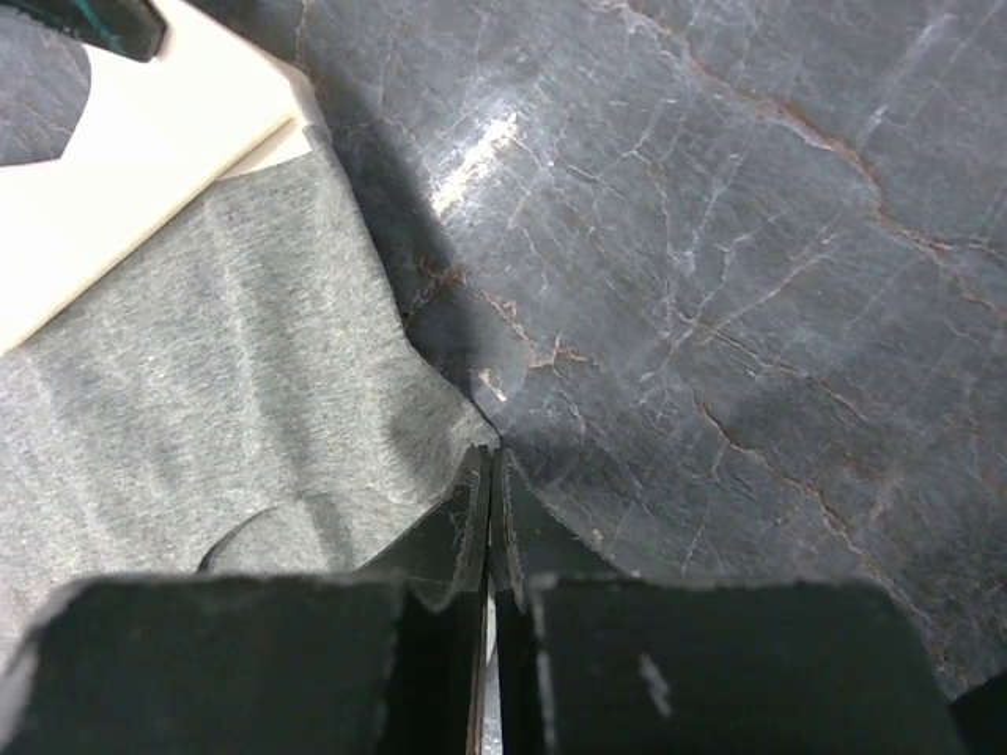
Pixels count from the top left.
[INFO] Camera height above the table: 13.5 cm.
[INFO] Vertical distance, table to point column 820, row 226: 0.0 cm.
